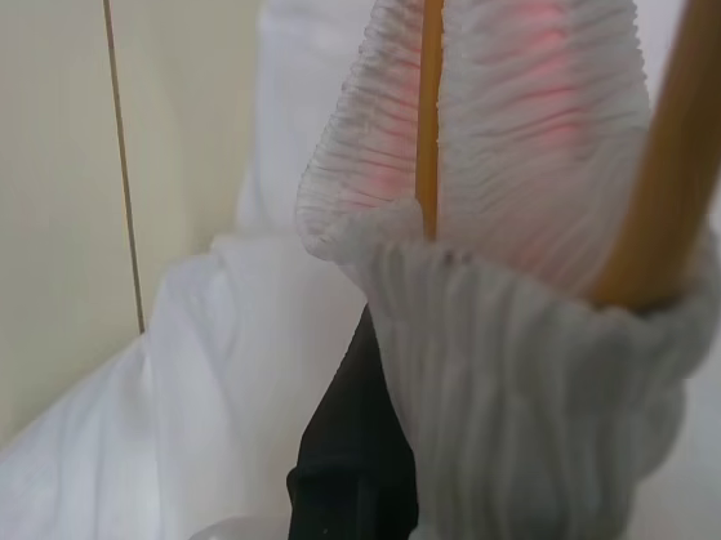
- What distance is point (185, 209) from the camera at, in meters?
= 0.220
- How far does point (271, 159) lie from the point of view of this shot, in meters?
= 0.201
- I'm trying to tell which is farther from the camera, point (123, 264) or point (476, 500).
= point (123, 264)
- Figure out whether point (148, 56) or point (472, 393) is nearer the camera.
= point (472, 393)
- how about point (65, 447), is it farther than 0.6 m from the camera
= no
- Point (123, 264) to point (476, 500), how far, in meters?
= 0.210
